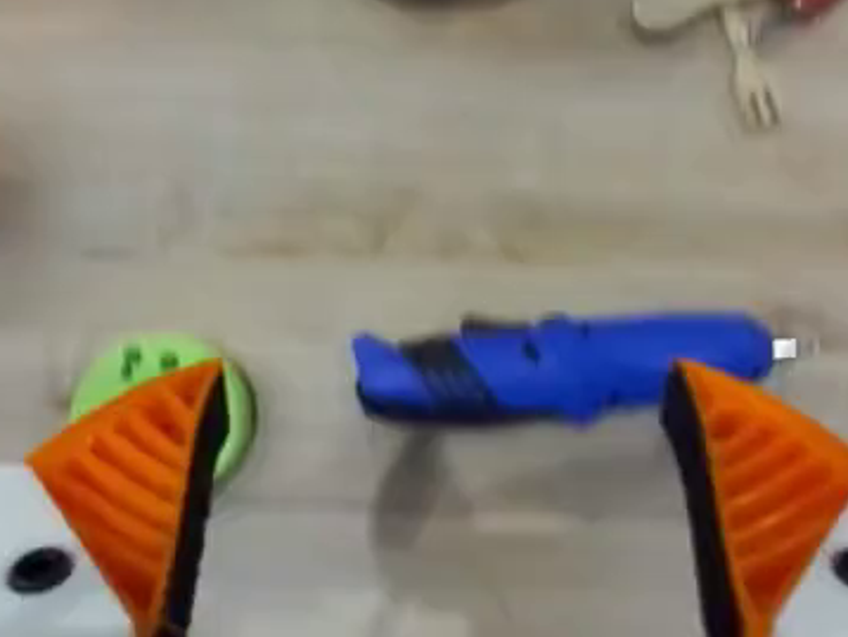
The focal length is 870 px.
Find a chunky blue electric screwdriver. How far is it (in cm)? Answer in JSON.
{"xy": [564, 368], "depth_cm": 41.0}
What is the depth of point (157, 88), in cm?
50.1
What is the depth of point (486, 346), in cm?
41.6
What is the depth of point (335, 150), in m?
0.49
